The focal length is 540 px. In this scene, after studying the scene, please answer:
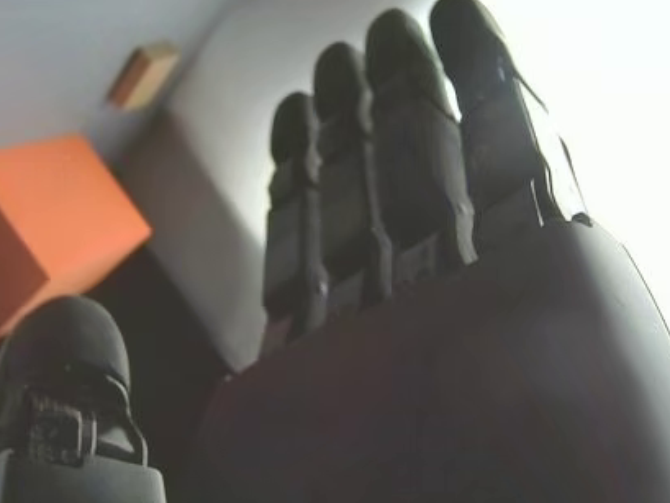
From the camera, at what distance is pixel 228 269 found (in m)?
0.57

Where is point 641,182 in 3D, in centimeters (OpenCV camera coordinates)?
(20.8, -4.7, 36.9)

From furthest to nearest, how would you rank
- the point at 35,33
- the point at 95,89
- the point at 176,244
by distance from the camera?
1. the point at 176,244
2. the point at 95,89
3. the point at 35,33

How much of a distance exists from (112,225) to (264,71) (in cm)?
17.2

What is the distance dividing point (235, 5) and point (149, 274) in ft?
1.15

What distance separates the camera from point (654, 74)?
0.33 m

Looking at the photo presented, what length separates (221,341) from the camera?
64.0 centimetres

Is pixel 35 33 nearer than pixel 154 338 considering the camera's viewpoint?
Yes

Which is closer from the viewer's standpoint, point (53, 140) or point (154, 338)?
point (53, 140)

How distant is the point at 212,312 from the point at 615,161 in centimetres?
43.6

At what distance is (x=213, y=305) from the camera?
0.61 metres

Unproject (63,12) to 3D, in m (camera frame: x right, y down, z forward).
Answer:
(-0.148, -0.130, 0.284)

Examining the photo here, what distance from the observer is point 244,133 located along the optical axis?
1.540ft

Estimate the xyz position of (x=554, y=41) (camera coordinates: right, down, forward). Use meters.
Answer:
(0.140, -0.134, 0.342)

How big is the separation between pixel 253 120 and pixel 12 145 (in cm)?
18.3

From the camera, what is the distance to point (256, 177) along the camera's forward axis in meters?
0.49

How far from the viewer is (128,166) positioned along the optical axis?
1.807 ft

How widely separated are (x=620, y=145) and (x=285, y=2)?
25.5 centimetres

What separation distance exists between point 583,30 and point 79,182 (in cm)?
37.1

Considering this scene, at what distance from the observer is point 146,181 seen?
0.55m

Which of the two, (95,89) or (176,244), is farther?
(176,244)

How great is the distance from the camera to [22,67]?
0.996 feet

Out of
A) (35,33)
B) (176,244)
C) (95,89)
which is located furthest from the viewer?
(176,244)
